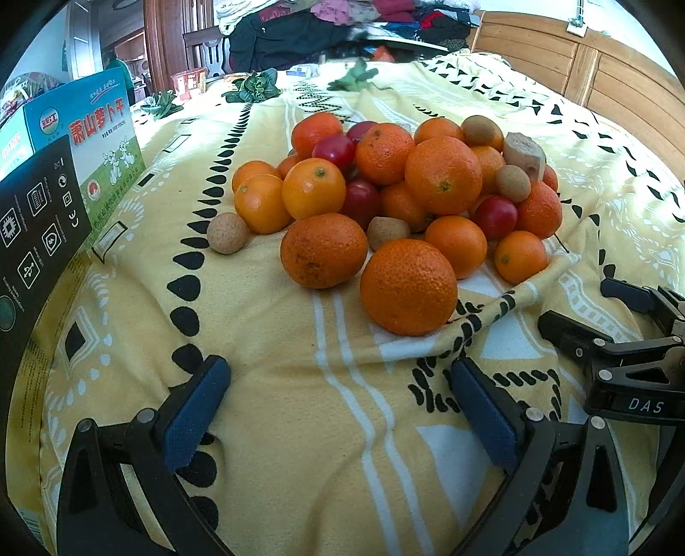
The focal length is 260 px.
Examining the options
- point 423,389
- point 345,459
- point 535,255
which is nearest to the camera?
point 345,459

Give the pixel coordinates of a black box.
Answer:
(34, 227)

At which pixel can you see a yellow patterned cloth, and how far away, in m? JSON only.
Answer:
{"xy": [300, 406], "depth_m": 0.084}

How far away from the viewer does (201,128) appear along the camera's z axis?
0.269 meters

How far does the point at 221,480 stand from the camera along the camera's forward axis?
6.2 cm

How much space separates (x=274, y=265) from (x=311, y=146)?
0.094 meters

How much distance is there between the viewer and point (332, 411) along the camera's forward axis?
0.272 feet

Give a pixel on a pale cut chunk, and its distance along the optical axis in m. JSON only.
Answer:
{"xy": [525, 155], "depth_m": 0.131}

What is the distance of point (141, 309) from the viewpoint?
103 millimetres

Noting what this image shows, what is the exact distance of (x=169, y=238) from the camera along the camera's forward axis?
0.134 metres

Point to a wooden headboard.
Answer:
(600, 77)

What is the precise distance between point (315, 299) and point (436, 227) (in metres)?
0.071

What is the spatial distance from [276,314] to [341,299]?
0.030 meters

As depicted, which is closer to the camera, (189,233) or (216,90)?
(189,233)

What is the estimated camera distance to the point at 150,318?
10.1 centimetres

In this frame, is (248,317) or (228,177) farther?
(228,177)

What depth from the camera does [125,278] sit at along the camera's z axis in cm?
11.5

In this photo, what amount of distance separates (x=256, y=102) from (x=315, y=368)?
562mm

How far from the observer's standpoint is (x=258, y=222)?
0.140 metres

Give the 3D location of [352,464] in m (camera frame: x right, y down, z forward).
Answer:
(0.003, 0.056, 0.068)

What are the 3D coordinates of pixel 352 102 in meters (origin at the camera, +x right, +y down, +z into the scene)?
(0.018, -0.324, 0.383)
